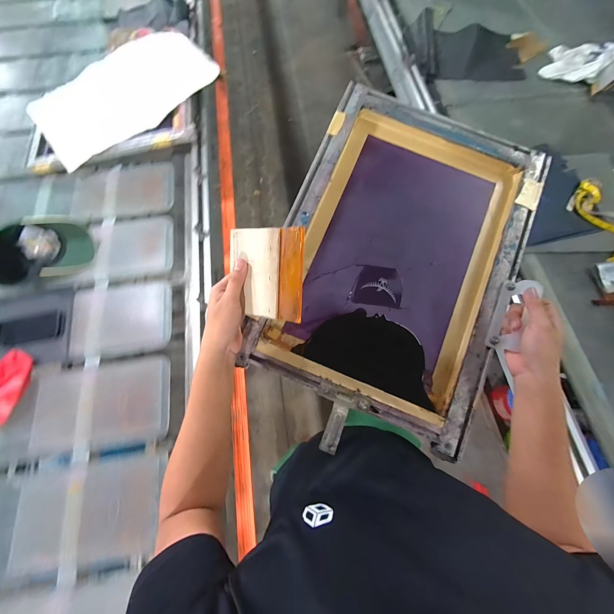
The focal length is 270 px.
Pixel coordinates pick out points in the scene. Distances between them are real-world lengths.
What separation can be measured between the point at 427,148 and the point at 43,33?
6.131ft

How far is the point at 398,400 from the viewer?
42.7cm

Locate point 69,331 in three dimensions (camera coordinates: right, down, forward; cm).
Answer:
(-64.1, 6.6, 73.6)

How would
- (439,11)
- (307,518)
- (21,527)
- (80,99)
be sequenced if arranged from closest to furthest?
1. (307,518)
2. (21,527)
3. (80,99)
4. (439,11)

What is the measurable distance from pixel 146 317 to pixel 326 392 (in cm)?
62.4

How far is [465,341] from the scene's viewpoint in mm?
446

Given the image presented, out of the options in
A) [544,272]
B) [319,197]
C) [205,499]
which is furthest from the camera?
[544,272]

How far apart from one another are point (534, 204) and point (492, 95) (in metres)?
0.988

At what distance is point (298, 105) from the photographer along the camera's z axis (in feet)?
7.037

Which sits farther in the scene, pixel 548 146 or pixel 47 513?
pixel 548 146

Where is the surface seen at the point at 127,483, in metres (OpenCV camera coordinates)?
(-0.405, 0.397, 0.614)

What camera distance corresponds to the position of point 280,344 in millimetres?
455

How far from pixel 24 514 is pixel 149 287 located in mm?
583

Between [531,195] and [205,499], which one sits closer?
[205,499]

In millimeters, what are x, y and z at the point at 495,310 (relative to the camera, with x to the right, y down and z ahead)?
(310, 6, 449)

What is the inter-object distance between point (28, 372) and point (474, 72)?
5.972 feet

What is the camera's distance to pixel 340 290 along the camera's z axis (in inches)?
18.66

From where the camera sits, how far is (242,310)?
0.388 meters

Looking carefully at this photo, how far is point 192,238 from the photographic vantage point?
2.674 ft

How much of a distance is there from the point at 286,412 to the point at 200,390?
109.6 centimetres

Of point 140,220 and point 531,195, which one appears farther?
point 140,220

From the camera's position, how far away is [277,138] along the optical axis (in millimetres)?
1937

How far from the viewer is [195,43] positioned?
1.091m
